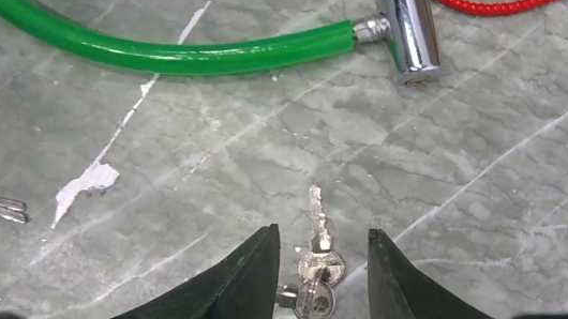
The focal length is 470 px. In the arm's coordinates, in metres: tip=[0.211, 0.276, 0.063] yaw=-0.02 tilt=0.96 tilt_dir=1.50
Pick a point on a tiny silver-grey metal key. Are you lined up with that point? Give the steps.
Tiny silver-grey metal key: at (322, 257)
Spot straight below the gripper: (318, 233)
Error right in the image ≈ 0.001 m
Error up in the image ≈ -0.011 m
Image right, in the arm's axes = (cos(yaw), sin(yaw)) = (cos(-0.02), sin(-0.02)) = (1.000, -0.020)
Image up, in the arm's axes = (-sin(yaw), cos(yaw)) = (0.020, 1.000)
Move = error right × image right + error up × image up = 0.001 × (1.000, -0.020) + (-0.011) × (0.020, 1.000) = (0.001, -0.011) m
Goal = tip + move = (0.211, 0.276) + (0.001, -0.011) = (0.212, 0.265) m
Distance to move = √(0.001² + (-0.011)²) = 0.011 m
Lined up (within 0.02 m)? 0.011 < 0.02, so yes
